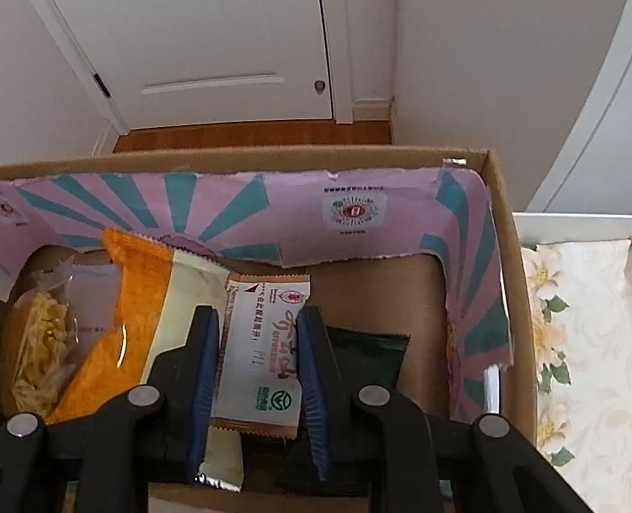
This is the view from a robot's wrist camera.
Checking pixel <494, 238> against pixel <240, 90>, the one with less depth is pixel <494, 238>.
The nearer to the camera, of pixel <547, 312> and pixel <591, 139>, is pixel <591, 139>.
The segment joining pixel <26, 131> and pixel <591, 139> has a length of 1.20 m.
